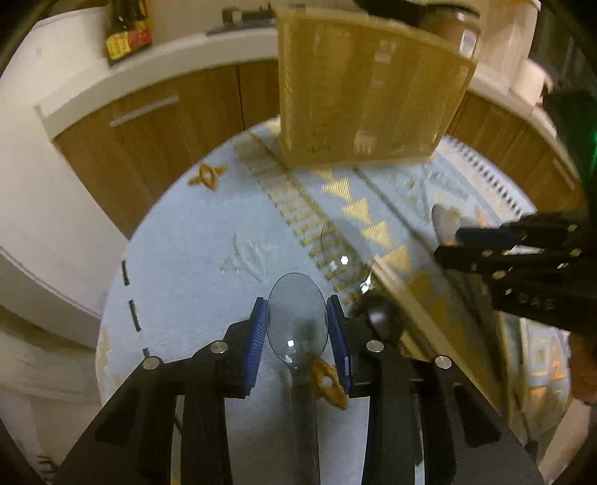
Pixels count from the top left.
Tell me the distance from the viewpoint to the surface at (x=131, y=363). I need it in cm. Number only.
12
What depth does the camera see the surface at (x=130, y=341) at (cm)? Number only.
13
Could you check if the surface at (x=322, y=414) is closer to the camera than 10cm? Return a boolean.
false
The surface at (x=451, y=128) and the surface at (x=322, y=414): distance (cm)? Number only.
76
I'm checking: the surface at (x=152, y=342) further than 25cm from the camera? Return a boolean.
false
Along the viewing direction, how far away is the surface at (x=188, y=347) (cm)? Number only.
14
